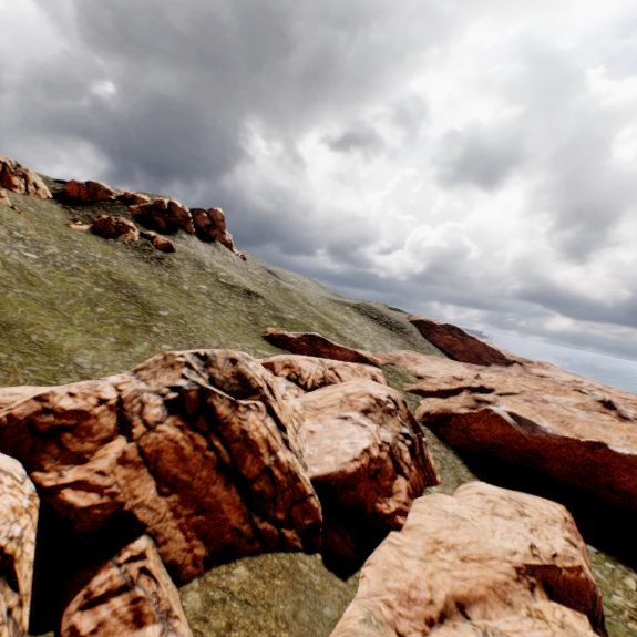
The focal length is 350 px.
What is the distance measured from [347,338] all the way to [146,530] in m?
47.5

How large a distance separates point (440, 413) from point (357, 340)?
73.7 feet

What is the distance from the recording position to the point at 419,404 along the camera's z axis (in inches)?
1837

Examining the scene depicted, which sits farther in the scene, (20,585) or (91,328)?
(91,328)

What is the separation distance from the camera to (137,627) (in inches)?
482

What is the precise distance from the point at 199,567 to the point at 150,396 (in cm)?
831

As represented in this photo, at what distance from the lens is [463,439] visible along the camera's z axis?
40.0 meters

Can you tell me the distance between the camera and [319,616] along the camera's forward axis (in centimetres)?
1627

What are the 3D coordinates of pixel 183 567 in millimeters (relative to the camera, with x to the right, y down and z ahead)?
(-5939, 10938, 15476)

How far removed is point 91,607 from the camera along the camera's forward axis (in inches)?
496

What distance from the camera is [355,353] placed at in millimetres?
50114

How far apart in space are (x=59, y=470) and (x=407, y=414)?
26.0 m

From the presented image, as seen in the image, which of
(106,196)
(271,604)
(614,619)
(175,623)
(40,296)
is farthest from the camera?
(106,196)

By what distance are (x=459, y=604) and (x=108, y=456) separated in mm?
19139

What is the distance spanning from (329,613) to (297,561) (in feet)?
8.88

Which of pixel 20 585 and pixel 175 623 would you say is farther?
pixel 175 623

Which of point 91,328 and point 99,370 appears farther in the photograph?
point 91,328

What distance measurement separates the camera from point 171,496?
16.3 meters

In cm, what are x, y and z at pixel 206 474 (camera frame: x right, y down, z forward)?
(-564, 786, 1774)

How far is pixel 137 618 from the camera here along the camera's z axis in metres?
12.4

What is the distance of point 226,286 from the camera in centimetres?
5690

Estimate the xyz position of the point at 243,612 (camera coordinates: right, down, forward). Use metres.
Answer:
(-3.24, 12.57, 15.18)

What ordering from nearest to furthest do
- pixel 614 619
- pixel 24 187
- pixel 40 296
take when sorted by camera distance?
pixel 614 619 < pixel 40 296 < pixel 24 187
